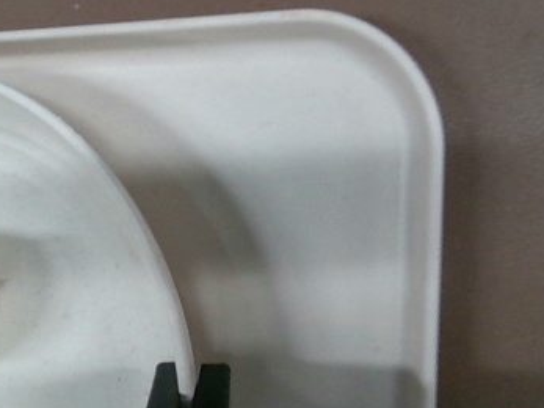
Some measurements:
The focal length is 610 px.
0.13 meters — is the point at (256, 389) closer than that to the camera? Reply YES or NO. NO.
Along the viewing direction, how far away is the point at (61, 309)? 0.177 meters.
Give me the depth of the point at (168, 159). 0.165 meters.
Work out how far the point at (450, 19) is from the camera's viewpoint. 0.150 meters.
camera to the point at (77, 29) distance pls 0.166 meters.
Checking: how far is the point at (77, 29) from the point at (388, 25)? 0.085 meters.
